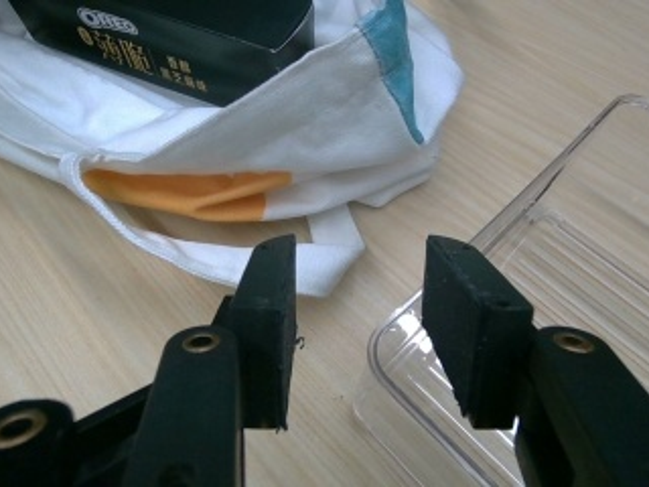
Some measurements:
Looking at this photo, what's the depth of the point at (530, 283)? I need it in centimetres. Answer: 21.6 cm
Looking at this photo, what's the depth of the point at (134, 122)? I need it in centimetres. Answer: 23.6 cm
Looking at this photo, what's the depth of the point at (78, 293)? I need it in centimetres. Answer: 20.5 cm
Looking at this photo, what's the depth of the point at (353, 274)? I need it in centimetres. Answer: 21.5 cm
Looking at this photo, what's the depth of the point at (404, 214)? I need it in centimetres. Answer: 23.4 cm
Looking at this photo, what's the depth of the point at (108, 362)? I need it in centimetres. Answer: 18.9 cm
